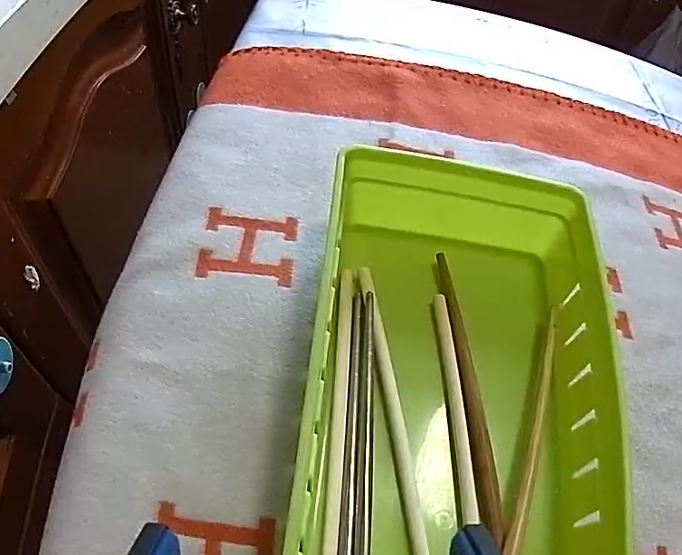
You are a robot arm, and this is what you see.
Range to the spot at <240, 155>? Somewhere near 30.7 cm.
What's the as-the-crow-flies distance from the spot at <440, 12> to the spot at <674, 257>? Roughly 29.1 cm in a straight line.
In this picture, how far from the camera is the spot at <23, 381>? Depth: 32.4 cm.
